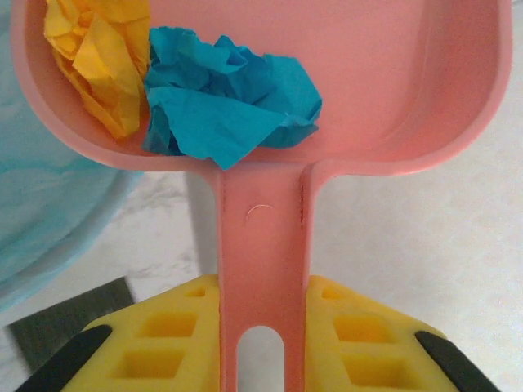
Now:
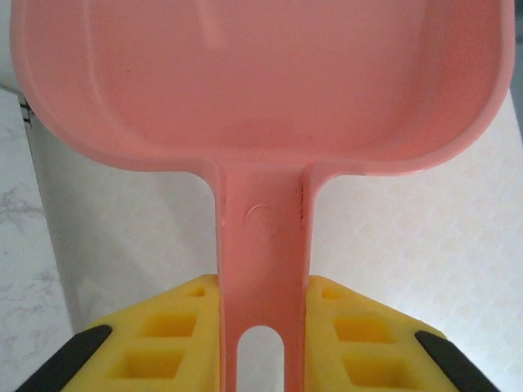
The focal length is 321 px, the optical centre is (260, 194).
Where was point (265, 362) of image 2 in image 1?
hidden
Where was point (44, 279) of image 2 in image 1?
[184, 259]
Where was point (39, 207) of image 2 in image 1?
[182, 191]
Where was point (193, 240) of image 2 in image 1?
[322, 239]
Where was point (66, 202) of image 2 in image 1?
[204, 187]
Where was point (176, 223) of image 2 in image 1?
hidden
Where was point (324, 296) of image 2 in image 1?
on the gripper
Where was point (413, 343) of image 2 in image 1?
on the gripper
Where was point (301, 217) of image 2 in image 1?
moved
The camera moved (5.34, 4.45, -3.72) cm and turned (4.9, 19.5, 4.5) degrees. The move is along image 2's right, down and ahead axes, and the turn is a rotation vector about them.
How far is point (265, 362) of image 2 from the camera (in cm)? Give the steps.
In image 1: hidden, so can't triangulate
Estimated depth ≈ 64.0 cm
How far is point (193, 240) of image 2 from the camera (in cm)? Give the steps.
In image 1: (322, 239)
Lens distortion: small
With the camera's turn undone = (322, 239) rotated by (-4.9, -19.5, -4.5) degrees = (216, 266)
Parallax in y = 266 - 240 = 26 px
Pixels from centre = 266 - 194 = 72 px
Depth = (focal length * move down - pixels from centre * move ahead) / parallax = (321 * 4.45 - 72 * (-3.72)) / 26 = (1428.45 - (-267.84)) / 26 = 1696.29 / 26 = 65.2 cm
